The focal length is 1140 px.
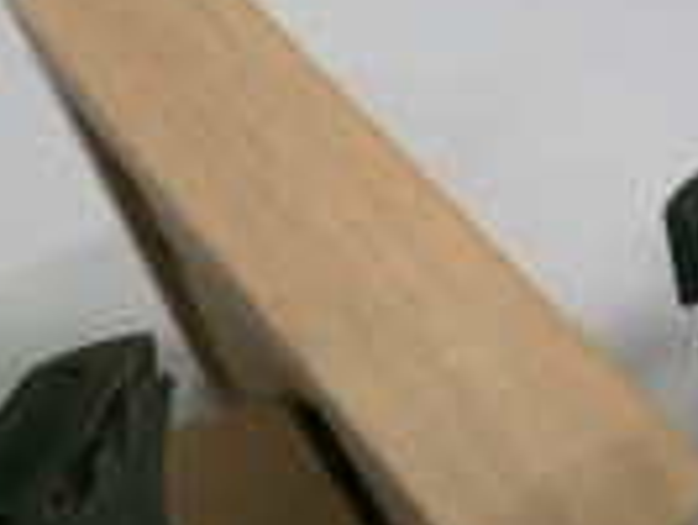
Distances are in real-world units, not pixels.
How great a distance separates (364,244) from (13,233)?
0.580 feet

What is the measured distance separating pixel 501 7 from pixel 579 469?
0.328 metres

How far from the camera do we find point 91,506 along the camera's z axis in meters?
0.079

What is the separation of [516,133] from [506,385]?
0.253 m

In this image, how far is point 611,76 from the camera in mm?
409

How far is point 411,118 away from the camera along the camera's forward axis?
367 mm

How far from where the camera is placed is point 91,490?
0.080 m

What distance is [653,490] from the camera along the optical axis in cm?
12.0

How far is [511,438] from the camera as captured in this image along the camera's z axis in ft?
0.407

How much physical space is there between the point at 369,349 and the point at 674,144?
28.0 centimetres

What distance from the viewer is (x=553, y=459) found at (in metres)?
0.122

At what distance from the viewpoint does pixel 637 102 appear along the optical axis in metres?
0.402

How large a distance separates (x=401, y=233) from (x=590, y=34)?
12.15 inches

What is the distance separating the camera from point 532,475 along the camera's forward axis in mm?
121

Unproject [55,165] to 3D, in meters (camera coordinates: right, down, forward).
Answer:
(-0.080, -0.026, 0.316)

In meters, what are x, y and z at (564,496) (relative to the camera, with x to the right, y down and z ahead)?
(0.023, 0.025, 0.120)

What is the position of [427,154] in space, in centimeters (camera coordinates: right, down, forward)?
(2.4, -3.2, 35.3)
